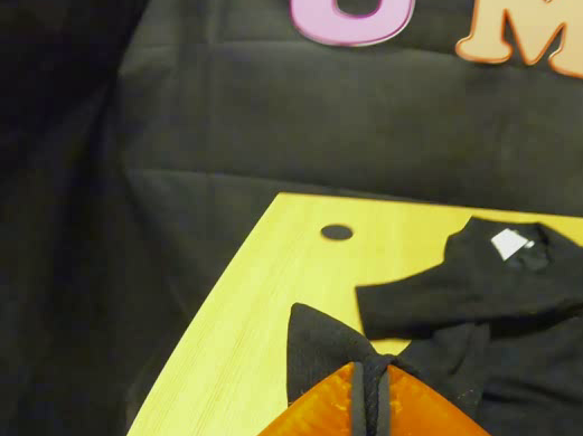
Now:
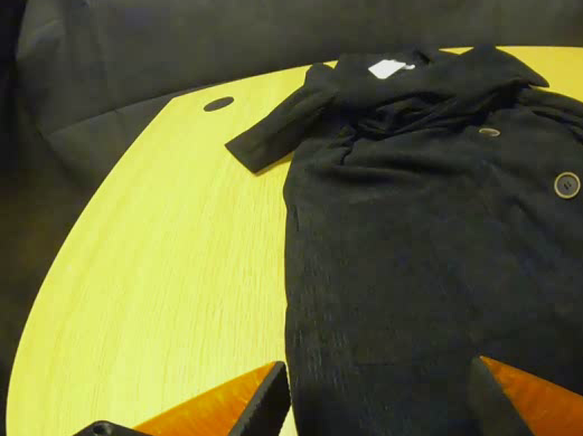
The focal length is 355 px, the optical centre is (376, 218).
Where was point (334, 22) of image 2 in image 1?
[457, 161]
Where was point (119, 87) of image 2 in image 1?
[217, 151]
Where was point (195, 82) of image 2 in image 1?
[301, 177]
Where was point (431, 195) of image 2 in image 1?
[557, 420]
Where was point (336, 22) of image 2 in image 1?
[459, 162]
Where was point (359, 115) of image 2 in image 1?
[506, 321]
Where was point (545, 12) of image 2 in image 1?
out of view
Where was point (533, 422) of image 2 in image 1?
on the gripper
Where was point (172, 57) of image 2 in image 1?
[285, 142]
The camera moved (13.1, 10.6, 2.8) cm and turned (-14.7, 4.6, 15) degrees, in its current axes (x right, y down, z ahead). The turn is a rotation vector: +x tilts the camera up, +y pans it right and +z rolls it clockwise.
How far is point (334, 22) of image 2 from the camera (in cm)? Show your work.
In image 1: (457, 161)
Lens distortion: too large to triangulate
Estimated depth ≈ 61.3 cm
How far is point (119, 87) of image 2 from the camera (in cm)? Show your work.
In image 1: (217, 151)
Lens distortion: too large to triangulate
Estimated depth ≈ 59.7 cm
